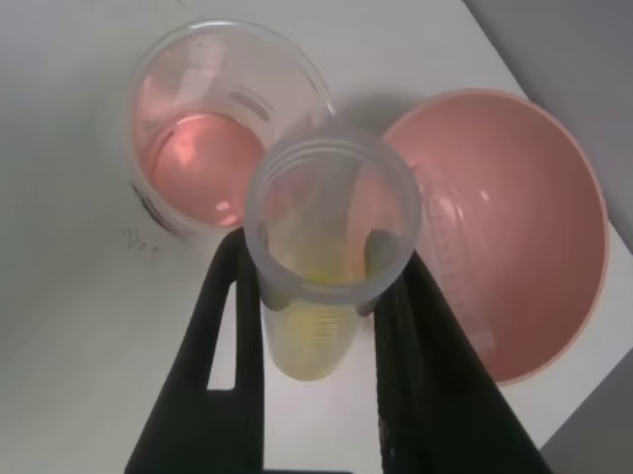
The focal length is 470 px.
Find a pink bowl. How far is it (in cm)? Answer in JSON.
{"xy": [483, 143], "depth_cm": 26.9}
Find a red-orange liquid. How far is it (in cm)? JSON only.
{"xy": [203, 153], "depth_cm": 27.4}
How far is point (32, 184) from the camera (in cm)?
25.4
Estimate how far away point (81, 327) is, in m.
0.260
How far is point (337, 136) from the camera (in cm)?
10.0
